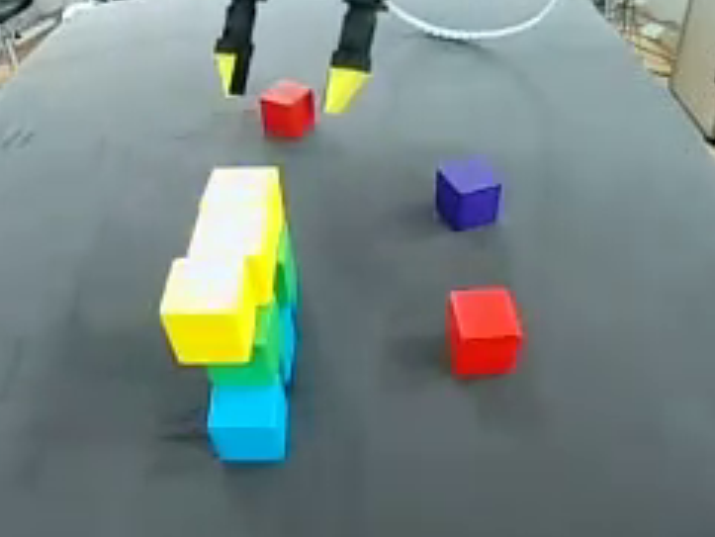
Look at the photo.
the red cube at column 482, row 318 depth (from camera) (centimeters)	30
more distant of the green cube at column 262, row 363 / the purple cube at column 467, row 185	purple cube
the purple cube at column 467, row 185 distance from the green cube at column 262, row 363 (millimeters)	179
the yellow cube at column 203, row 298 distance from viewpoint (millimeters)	230
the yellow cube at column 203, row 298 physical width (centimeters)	4
